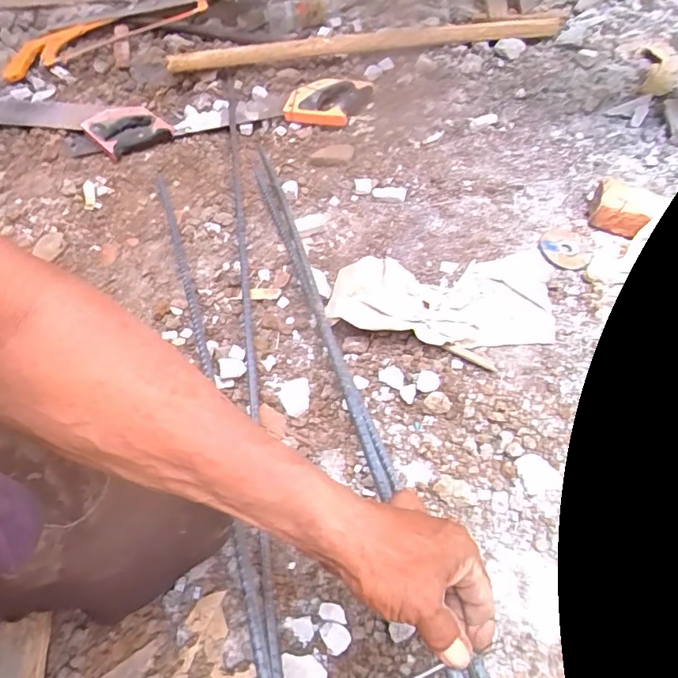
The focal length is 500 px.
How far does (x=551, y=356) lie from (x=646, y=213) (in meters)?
0.259

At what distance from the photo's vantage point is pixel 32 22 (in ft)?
3.625

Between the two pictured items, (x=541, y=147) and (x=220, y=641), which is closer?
(x=220, y=641)

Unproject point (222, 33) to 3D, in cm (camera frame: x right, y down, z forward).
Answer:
(-25.0, -65.6, 107.3)

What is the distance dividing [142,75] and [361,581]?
1.020 m

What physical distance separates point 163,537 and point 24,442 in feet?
0.446

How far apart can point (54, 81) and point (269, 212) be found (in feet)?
1.941

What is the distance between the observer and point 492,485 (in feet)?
1.729

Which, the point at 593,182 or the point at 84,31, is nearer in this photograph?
the point at 593,182

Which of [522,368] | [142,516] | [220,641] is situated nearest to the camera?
[142,516]

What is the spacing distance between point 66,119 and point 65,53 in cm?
23.8

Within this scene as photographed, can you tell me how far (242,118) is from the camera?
2.965 ft

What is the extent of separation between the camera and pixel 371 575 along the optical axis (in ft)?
0.962

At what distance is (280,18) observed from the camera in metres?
1.027

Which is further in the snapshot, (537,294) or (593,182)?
(593,182)

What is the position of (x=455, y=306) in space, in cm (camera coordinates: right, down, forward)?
(15.1, -4.2, 64.9)

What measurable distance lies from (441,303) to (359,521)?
407 millimetres

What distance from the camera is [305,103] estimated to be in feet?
2.967

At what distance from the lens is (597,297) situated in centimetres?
64.7

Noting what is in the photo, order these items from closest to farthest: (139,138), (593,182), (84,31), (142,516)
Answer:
(142,516) → (593,182) → (139,138) → (84,31)

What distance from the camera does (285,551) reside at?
49.9 centimetres

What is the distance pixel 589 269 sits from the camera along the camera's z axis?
2.194 ft

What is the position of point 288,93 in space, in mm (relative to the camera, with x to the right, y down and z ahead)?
(-94, -453, 923)
